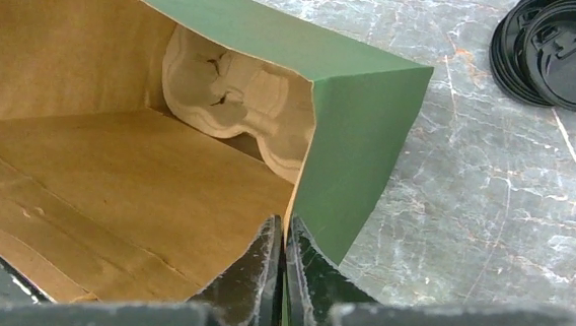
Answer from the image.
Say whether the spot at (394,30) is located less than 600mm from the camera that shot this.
yes

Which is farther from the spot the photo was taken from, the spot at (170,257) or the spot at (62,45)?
the spot at (62,45)

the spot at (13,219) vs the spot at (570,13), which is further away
the spot at (570,13)

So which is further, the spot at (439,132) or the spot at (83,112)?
the spot at (439,132)

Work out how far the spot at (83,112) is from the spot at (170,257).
162mm

